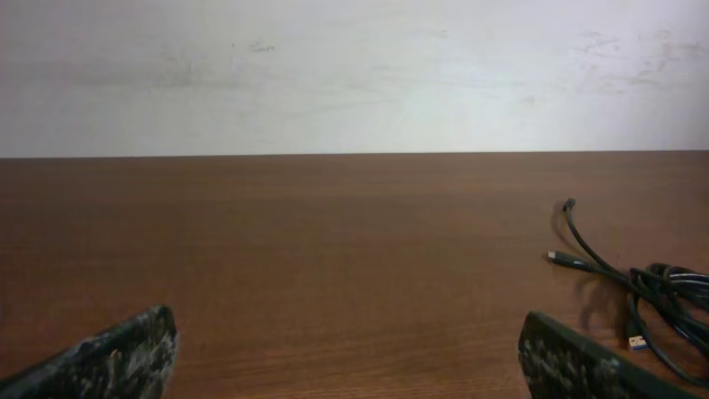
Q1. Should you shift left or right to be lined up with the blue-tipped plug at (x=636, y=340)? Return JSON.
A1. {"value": "right"}

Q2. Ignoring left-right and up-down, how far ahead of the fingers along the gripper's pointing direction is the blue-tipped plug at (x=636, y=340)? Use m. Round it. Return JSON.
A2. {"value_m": 0.15}

